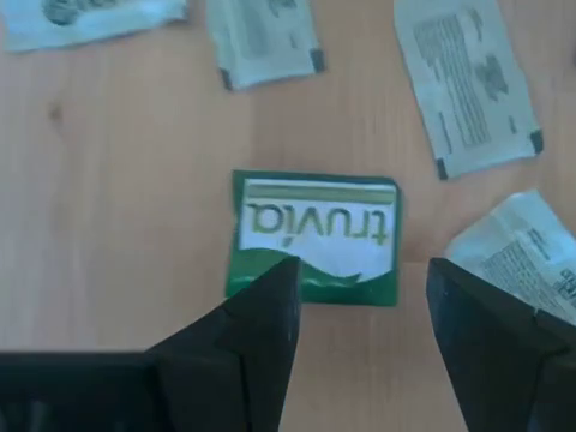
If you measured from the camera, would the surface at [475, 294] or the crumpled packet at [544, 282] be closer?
That's the surface at [475, 294].
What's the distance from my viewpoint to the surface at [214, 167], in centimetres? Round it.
The surface at [214, 167] sits about 13 cm away.
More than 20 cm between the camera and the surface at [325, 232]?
no
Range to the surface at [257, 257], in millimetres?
Estimated at 120 mm.
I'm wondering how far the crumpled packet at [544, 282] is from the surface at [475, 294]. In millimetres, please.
It comes to 51 mm.
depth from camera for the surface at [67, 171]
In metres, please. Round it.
I'd say 0.13 m.
